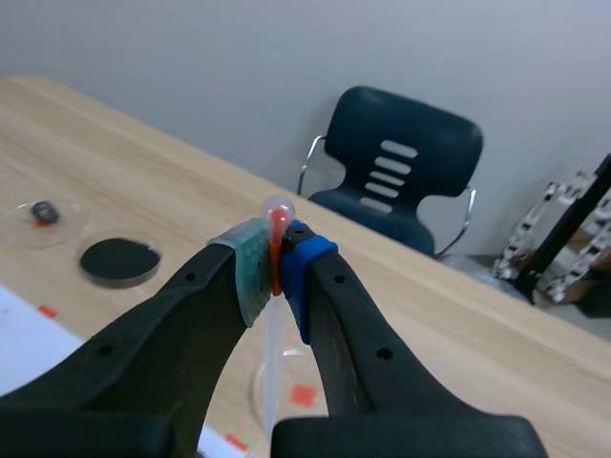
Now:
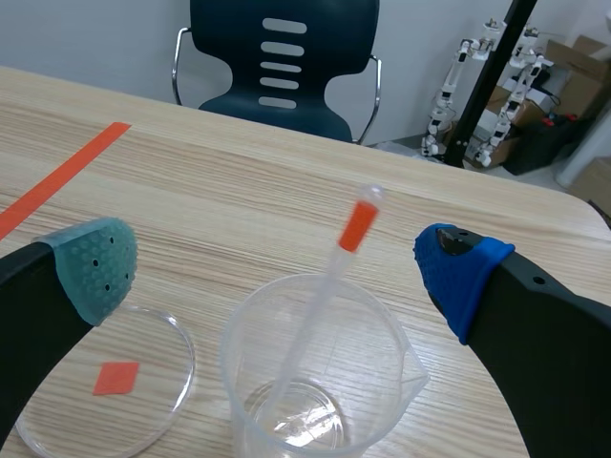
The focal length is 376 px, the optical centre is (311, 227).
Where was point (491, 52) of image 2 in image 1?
[577, 198]
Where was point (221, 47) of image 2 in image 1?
[344, 154]
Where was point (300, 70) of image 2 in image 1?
[402, 183]
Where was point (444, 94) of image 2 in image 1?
[524, 226]
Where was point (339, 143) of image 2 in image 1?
[443, 267]
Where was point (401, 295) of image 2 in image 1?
[482, 395]
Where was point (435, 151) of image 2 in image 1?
[508, 274]
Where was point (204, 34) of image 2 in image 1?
[334, 143]
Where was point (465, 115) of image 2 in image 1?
[542, 248]
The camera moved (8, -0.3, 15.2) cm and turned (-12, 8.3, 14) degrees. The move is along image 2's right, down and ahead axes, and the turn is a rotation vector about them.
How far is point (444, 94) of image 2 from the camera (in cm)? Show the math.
In image 1: (524, 226)
Lens distortion: small
With the camera's turn undone = (524, 226) rotated by (12, -8.3, -14) degrees = (448, 105)
Shift in y = 105 − 94 = 11 px
Pixels from centre = 105 − 227 = -122 px
Depth = (focal length × move down − pixels from centre × move ahead) / shift = (376 × (-0.3) − (-122) × 15.2) / 11 = (-112.8 − (-1854.4)) / 11 = 1741.6 / 11 = 158.3 cm
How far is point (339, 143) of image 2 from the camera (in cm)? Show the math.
In image 1: (443, 267)
Lens distortion: small
With the camera's turn undone = (443, 267) rotated by (12, -8.3, -14) degrees = (382, 163)
Shift in x = 382 − 339 = 43 px
Pixels from centre = 382 − 311 = 71 px
Depth = (focal length × move right − pixels from centre × move ahead) / shift = (376 × 8 − 71 × 15.2) / 43 = (3008 − 1079.2) / 43 = 1928.8 / 43 = 44.9 cm
